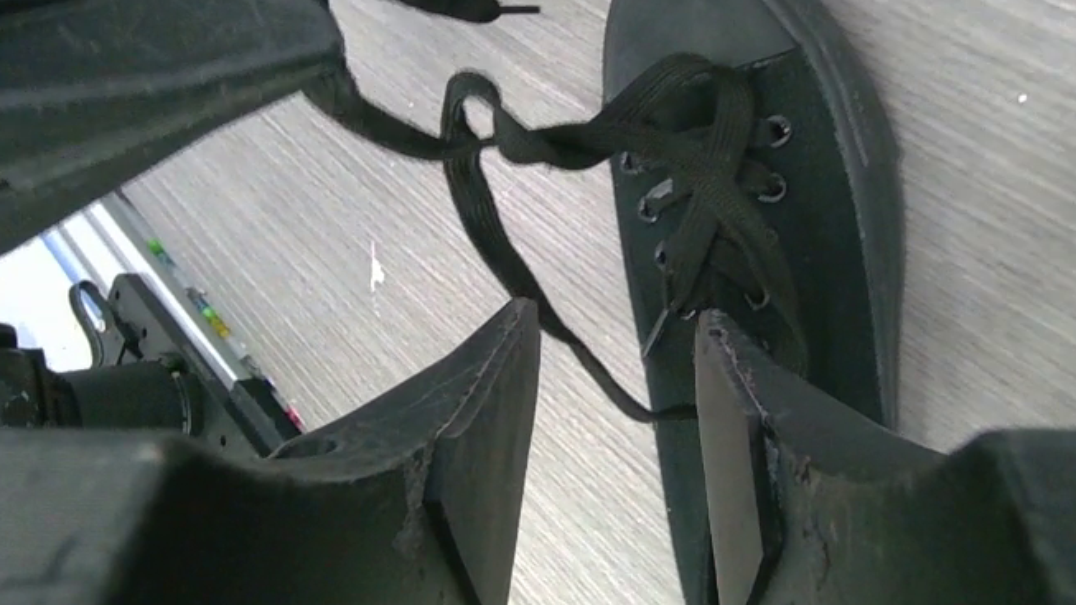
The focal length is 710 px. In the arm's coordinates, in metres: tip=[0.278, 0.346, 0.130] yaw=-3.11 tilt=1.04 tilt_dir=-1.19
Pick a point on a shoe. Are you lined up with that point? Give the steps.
Shoe: at (743, 137)
Where the gripper would land, going straight down: (783, 307)
Gap right in the picture ≈ 0.006 m, ignoring height (the point only appears left of the landing spot because of the viewpoint)
Gap up in the picture ≈ 0.050 m
Picture right, in the arm's axes = (cos(yaw), sin(yaw)) = (cos(-3.11), sin(-3.11)) = (-1.000, -0.032)
Picture up, in the arm's axes = (-sin(yaw), cos(yaw)) = (0.032, -1.000)
Move = gap right · picture right + gap up · picture up = 0.006 · (-1.000, -0.032) + 0.050 · (0.032, -1.000) = (-0.004, -0.050) m
Goal = tip + move = (0.278, 0.346) + (-0.004, -0.050) = (0.274, 0.296) m
Length of the move = √((-0.004)² + (-0.050)²) = 0.050 m
Lined up (within 0.02 m)? 0.050 ≥ 0.02, so no
